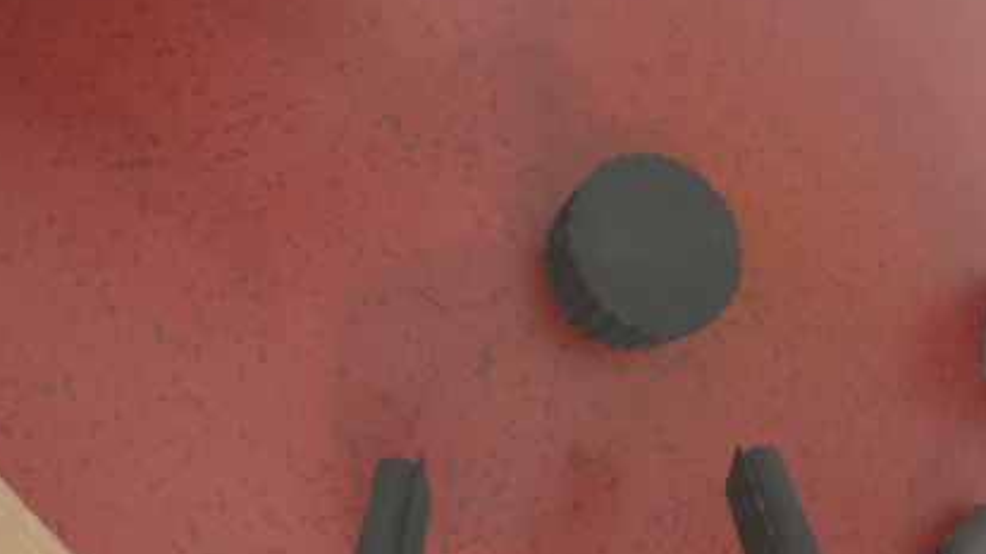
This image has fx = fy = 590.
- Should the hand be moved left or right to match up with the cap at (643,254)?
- Right, I think.
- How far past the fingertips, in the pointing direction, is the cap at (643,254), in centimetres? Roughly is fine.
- About 5 cm.
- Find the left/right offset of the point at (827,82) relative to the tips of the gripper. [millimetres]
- My estimate is 124 mm to the right.
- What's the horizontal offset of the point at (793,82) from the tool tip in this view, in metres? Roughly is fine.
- For the point at (793,82): 0.10 m to the right.
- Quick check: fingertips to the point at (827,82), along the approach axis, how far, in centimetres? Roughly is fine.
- 16 cm from the fingertips.
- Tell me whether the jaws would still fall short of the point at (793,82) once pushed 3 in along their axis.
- yes
